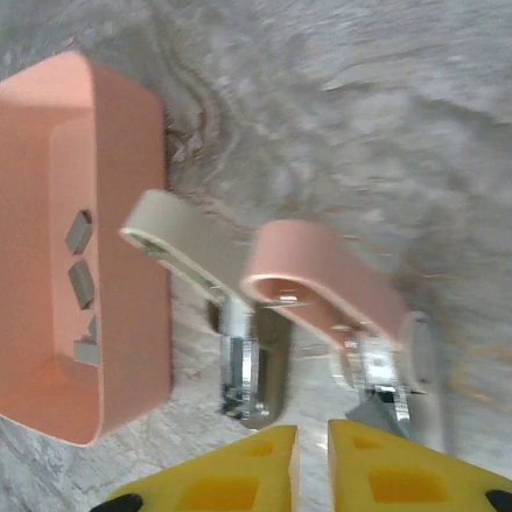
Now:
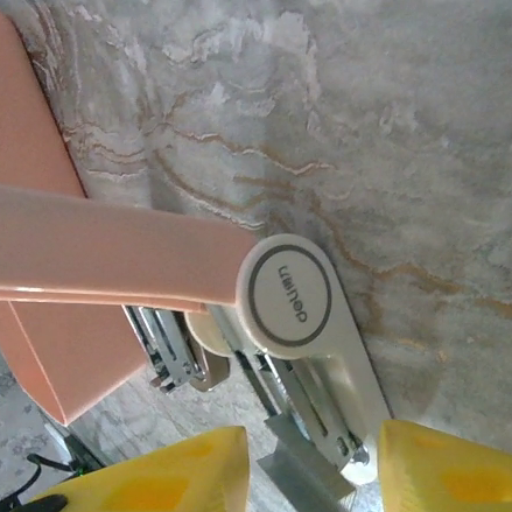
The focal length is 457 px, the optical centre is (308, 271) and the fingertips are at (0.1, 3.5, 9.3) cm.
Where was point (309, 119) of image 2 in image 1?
[448, 249]
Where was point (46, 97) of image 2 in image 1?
[167, 163]
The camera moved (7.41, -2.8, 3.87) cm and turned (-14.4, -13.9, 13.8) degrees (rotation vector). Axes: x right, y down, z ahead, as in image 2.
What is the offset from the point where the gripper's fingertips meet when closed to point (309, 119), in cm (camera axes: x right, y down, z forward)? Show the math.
In image 1: (448, 249)
Lens distortion: small
Without the rotation = (448, 249) rotated by (14.4, 13.9, -13.8) degrees = (567, 66)
Shift in x = 567 - 309 = 258 px
Pixels from centre = 567 - 308 = 259 px
Depth = (focal length * move right - pixels from centre * move ahead) / shift = (457 * 7.41 - 259 * 3.87) / 258 = (3386.37 - 1002.33) / 258 = 2384.04 / 258 = 9.2 cm
Right of the camera = (x - centre x) * depth / focal length = (309 - 308) * 9.2 / 457 = 0.0 cm
Down from the camera = (y - centre y) * depth / focal length = (119 - 271) * 9.2 / 457 = -3.1 cm
From the fingertips = (right, down, depth) - fingertips = (0.0, -3.1, 9.2) - (0.1, 3.5, 9.3) = (-0.1, -6.6, -0.1) cm
Between the fingers? no
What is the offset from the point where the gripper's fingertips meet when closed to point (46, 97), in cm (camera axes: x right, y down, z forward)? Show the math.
In image 1: (167, 163)
Lens distortion: small
Without the rotation = (167, 163) rotated by (14.4, 13.9, -13.8) degrees = (239, 68)
Shift in x = 239 - 46 = 193 px
Pixels from centre = 239 - 308 = -69 px
Depth = (focal length * move right - pixels from centre * move ahead) / shift = (457 * 7.41 - (-69) * 3.87) / 193 = (3386.37 - (-267.03)) / 193 = 3653.4 / 193 = 18.9 cm
Right of the camera = (x - centre x) * depth / focal length = (46 - 308) * 18.9 / 457 = -10.8 cm
Down from the camera = (y - centre y) * depth / focal length = (97 - 271) * 18.9 / 457 = -7.2 cm
From the fingertips = (right, down, depth) - fingertips = (-10.8, -7.2, 18.9) - (0.1, 3.5, 9.3) = (-10.9, -10.7, 9.6) cm
Between the fingers? no
